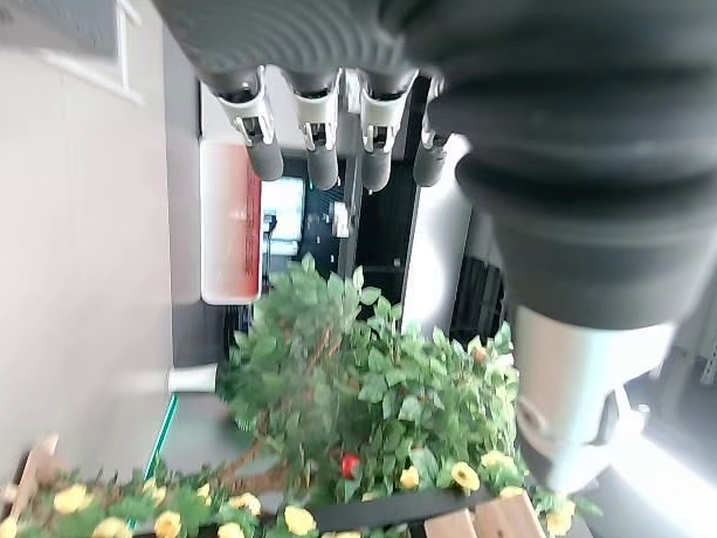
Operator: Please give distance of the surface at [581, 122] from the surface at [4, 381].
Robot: ~127.2 cm.
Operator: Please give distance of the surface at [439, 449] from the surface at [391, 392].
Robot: ~21.3 cm.
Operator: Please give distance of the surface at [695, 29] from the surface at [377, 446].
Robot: ~106.7 cm.
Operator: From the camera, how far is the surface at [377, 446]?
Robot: ~98.3 cm.
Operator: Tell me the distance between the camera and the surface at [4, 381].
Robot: ~89.9 cm.
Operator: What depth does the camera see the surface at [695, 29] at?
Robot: ~5.5 cm.
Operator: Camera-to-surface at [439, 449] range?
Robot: ~97.6 cm.
